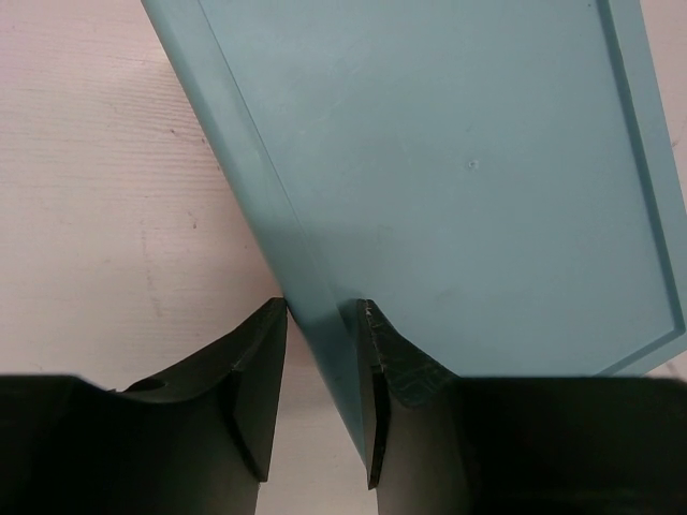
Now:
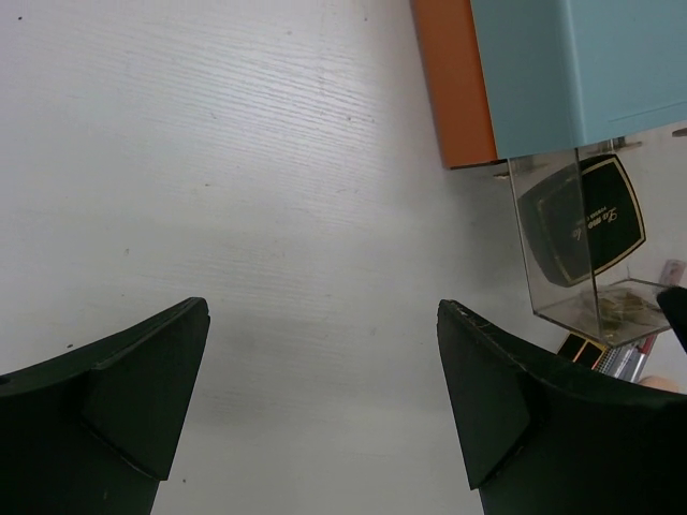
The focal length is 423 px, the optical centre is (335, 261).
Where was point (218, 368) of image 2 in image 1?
out of view
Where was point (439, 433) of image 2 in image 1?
out of view
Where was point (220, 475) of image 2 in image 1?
out of view
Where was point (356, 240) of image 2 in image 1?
hidden
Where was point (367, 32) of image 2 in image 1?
[199, 241]
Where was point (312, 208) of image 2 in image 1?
hidden
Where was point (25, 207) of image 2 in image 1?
out of view
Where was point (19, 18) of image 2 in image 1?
out of view
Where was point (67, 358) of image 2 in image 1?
on the gripper
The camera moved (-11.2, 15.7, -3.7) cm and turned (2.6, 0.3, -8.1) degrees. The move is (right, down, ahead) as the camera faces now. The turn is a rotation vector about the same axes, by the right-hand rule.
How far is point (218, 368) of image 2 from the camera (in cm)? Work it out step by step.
Match in image 1: out of view, so can't triangulate
Depth by eye ≈ 32.6 cm
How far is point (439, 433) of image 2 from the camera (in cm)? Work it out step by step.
Match in image 1: out of view, so can't triangulate
Depth by eye ≈ 37.1 cm
